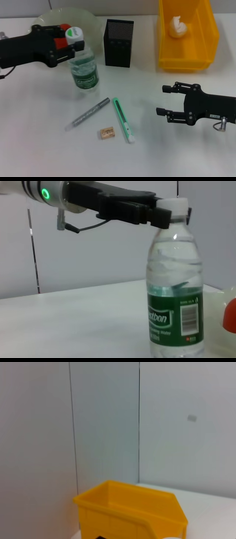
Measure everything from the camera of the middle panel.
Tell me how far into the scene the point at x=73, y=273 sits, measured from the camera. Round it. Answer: around 88 cm
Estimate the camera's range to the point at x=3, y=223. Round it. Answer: around 81 cm
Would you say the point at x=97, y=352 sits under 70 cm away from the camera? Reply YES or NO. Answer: YES
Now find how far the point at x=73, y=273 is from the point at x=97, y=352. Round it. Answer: around 42 cm
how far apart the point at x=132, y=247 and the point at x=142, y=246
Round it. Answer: around 3 cm
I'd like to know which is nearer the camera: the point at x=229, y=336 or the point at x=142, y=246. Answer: the point at x=229, y=336
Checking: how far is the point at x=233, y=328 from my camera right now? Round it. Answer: around 47 cm
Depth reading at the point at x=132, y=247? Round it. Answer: around 91 cm
